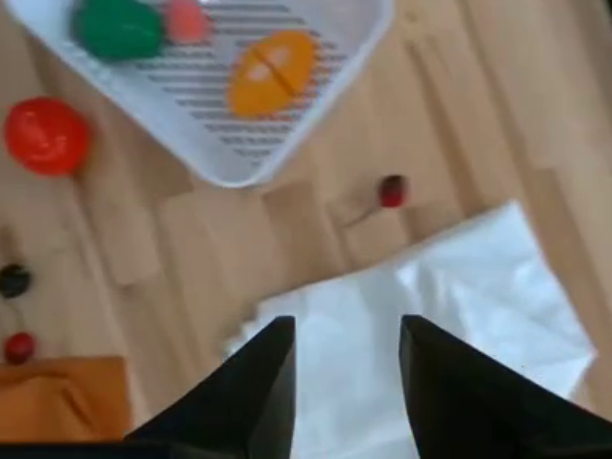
Depth estimate for the point at column 251, row 53, please. Tell me briefly.
It's 34.2 centimetres away.
From where this photo was taken, how far away is the point at column 561, row 310? Tell me briefly.
Depth: 34.9 centimetres.
Depth of the point at column 310, row 411 from the viewer? Tell me briefly.
Around 35.4 centimetres.
Can you tell how far the point at column 288, row 179 is from the camera? Tell me briefly.
Somewhere near 37.1 centimetres.
What's the range from the camera to the point at column 386, row 63? Tell me briefly.
36.7 centimetres or so.
Camera distance of the point at column 590, row 304? Tell me briefly.
It's about 35.4 centimetres away.
